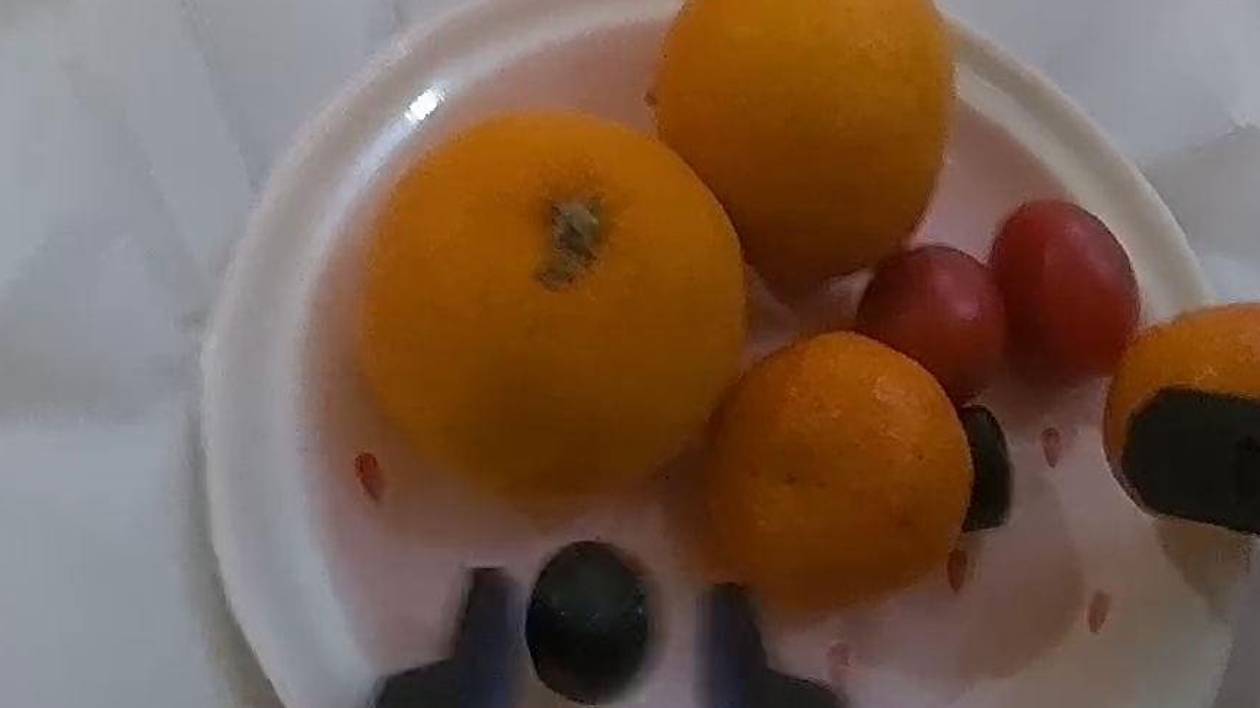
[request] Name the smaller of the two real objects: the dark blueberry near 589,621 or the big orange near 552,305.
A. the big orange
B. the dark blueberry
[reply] B
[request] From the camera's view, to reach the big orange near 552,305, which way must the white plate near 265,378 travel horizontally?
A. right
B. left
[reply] A
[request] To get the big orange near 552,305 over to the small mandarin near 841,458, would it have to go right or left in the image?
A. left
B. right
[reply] B
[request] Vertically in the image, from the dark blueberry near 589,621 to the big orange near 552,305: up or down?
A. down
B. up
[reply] B
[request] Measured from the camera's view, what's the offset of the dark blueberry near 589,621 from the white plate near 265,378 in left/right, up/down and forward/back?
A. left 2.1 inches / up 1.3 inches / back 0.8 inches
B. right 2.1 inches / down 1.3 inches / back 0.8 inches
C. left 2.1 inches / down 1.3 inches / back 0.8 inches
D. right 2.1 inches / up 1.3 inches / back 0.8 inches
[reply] B
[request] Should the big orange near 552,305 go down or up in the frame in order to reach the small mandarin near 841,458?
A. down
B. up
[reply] A
